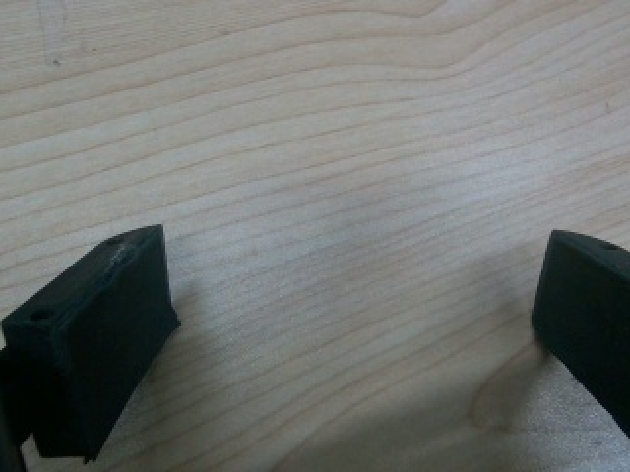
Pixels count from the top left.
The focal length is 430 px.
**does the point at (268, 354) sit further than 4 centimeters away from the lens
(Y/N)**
Y

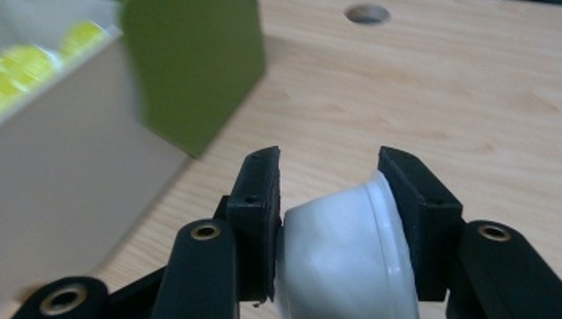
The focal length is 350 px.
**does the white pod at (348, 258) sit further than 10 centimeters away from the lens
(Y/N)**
N

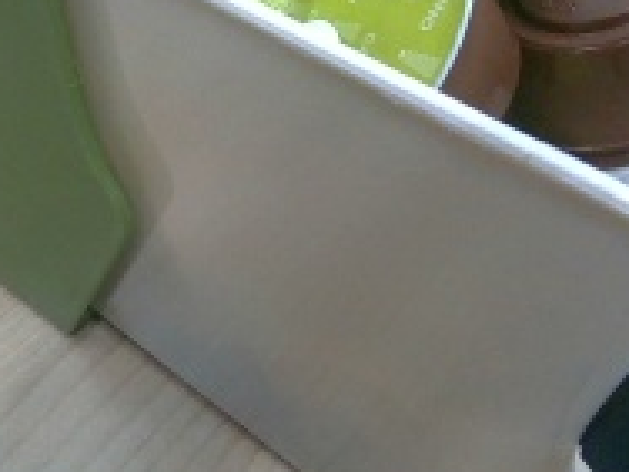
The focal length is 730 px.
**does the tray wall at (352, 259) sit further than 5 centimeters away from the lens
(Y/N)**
Y

